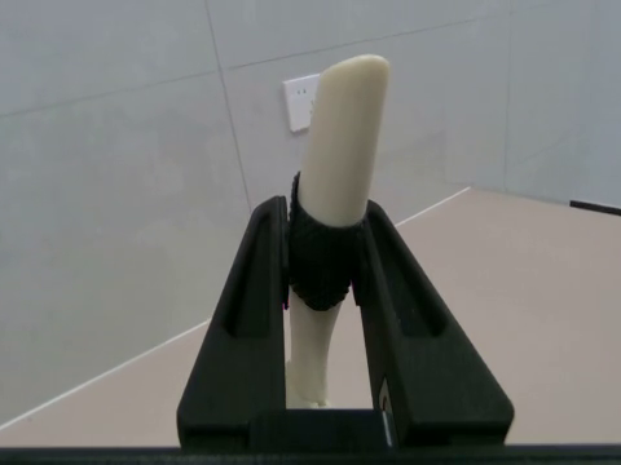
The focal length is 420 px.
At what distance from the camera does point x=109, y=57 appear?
~43.6 cm
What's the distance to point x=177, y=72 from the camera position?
~48.3 cm
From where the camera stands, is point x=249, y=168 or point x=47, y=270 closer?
Point x=47, y=270
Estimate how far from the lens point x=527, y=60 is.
~89.1 cm
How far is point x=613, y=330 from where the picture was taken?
~49.3 cm
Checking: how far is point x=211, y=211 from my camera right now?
~56.4 cm
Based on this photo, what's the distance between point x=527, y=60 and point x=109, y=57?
~81.8 cm
